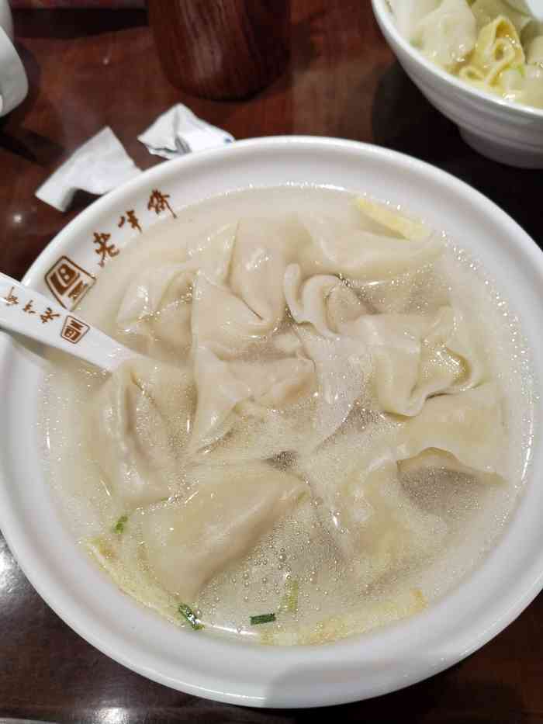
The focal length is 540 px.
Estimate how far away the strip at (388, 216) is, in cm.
25.1
